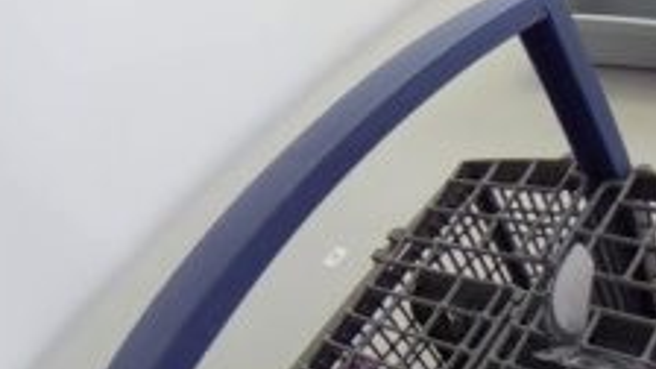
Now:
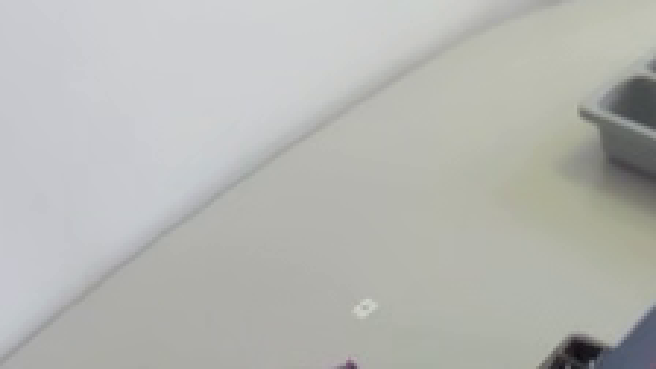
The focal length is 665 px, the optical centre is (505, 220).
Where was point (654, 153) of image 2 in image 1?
[616, 38]
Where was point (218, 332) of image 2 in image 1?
hidden
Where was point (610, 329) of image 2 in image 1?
hidden
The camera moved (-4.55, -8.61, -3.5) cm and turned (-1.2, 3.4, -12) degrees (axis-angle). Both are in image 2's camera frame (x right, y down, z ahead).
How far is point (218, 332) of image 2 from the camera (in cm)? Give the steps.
In image 1: hidden, so can't triangulate
Depth ~ 52.1 cm
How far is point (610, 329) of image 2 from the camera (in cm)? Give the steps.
In image 1: hidden, so can't triangulate
Depth ~ 47.5 cm
